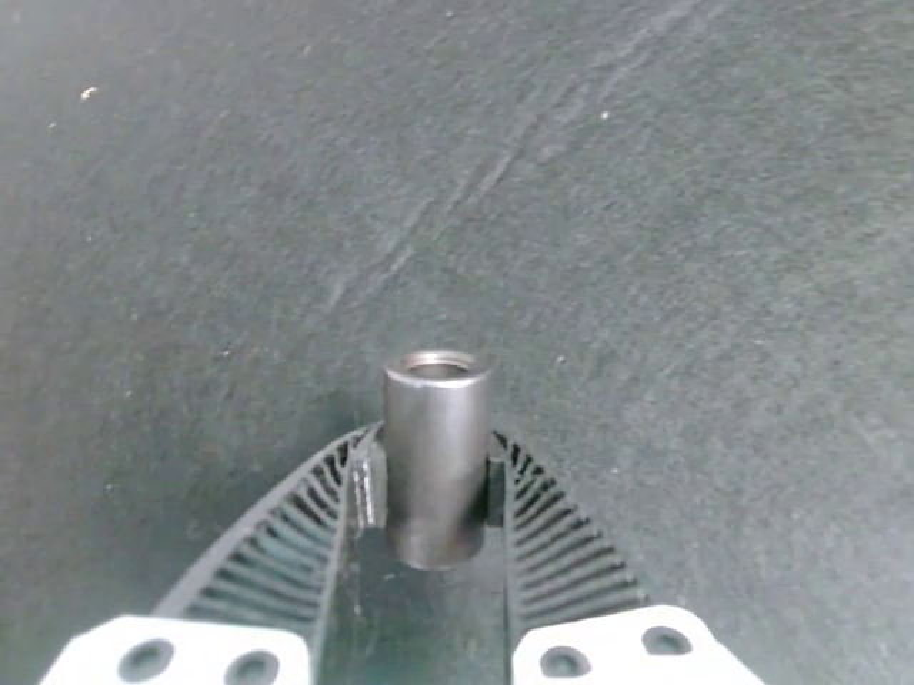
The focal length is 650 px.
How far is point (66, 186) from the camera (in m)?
0.220
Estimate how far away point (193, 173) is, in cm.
20.7
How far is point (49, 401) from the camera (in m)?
0.197
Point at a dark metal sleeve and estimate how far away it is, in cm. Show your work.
Pixel: (436, 428)
Opposite edges: (437, 350), (437, 568)
Size in pixels = 568 - 350 = 218 px
True size ≈ 4.2 cm
Distance from the camera = focal length * true size / size in pixels = 650 * 4.2 / 218 = 12.5 cm
